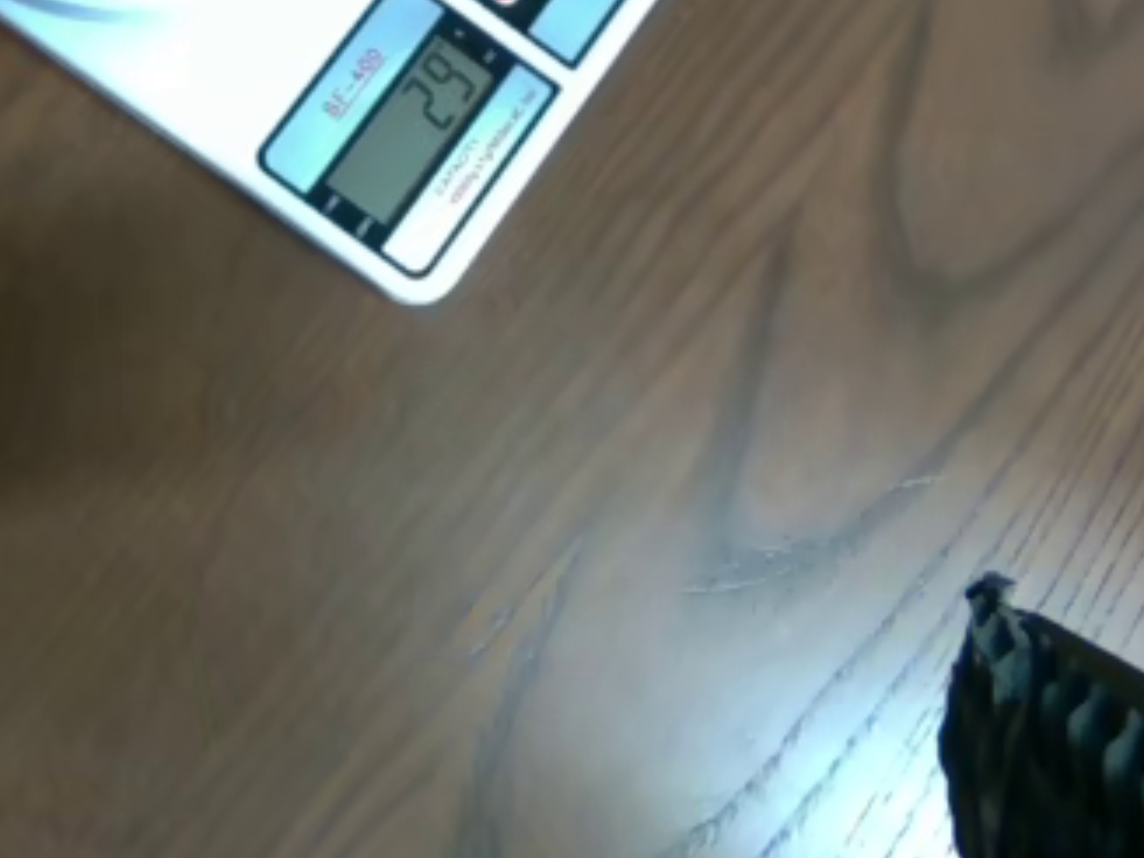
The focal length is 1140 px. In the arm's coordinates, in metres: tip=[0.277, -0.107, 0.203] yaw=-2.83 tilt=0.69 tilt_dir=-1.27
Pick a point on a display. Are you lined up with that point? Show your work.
Display: at (418, 124)
Going straight down, the gripper lands at: (408, 584)
Error right in the picture ≈ 0.001 m
Error up in the picture ≈ 0.120 m
Picture right, in the arm's axes = (cos(yaw), sin(yaw)) = (cos(-2.83), sin(-2.83)) = (-0.952, -0.307)
Picture up, in the arm's axes = (-sin(yaw), cos(yaw)) = (0.307, -0.952)
Move = error right × picture right + error up × picture up = 0.001 × (-0.952, -0.307) + 0.120 × (0.307, -0.952) = (0.036, -0.115) m
Goal = tip + move = (0.277, -0.107) + (0.036, -0.115) = (0.313, -0.222) m
Distance to move = √(0.036² + (-0.115)²) = 0.121 m
Lined up (within 0.02 m)? 0.121 ≥ 0.02, so no
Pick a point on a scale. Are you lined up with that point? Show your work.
Scale: at (362, 29)
Going straight down, the gripper lands at: (408, 584)
Error right in the picture ≈ -0.015 m
Error up in the picture ≈ 0.146 m
Picture right, in the arm's axes = (cos(yaw), sin(yaw)) = (cos(-2.83), sin(-2.83)) = (-0.952, -0.307)
Picture up, in the arm's axes = (-sin(yaw), cos(yaw)) = (0.307, -0.952)
Move = error right × picture right + error up × picture up = -0.015 × (-0.952, -0.307) + 0.146 × (0.307, -0.952) = (0.059, -0.134) m
Goal = tip + move = (0.277, -0.107) + (0.059, -0.134) = (0.336, -0.241) m
Distance to move = √(0.059² + (-0.134)²) = 0.146 m
Lined up (within 0.02 m)? 0.146 ≥ 0.02, so no
